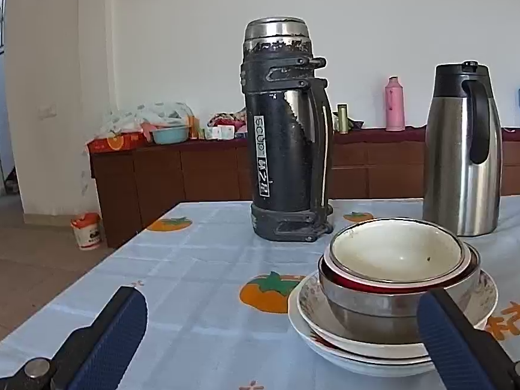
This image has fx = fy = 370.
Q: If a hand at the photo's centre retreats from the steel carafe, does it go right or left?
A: Left
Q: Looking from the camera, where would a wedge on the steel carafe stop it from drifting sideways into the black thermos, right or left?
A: Left
